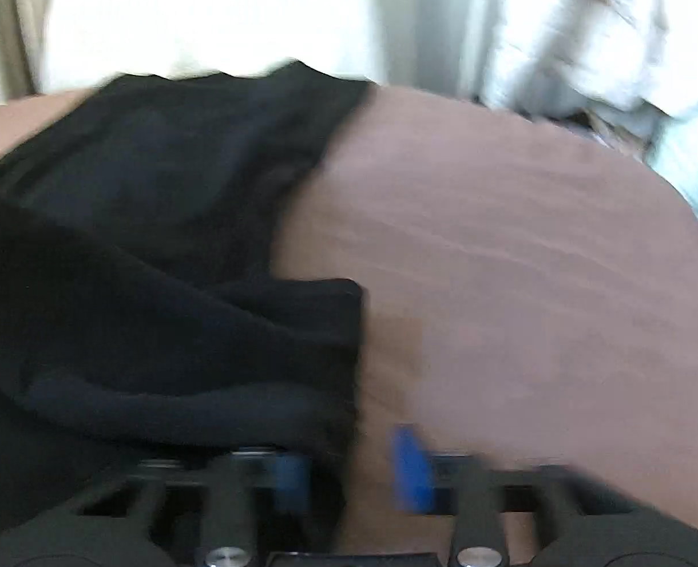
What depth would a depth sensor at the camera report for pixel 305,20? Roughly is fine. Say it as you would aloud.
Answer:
seventy centimetres
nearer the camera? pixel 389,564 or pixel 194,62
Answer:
pixel 389,564
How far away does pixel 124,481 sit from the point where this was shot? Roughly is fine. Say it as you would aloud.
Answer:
seven centimetres
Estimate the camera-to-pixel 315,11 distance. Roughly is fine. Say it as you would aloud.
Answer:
sixty-eight centimetres
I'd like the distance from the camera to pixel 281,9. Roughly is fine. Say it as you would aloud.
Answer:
sixty-nine centimetres
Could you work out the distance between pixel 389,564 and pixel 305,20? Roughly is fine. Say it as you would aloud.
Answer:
eighty-five centimetres
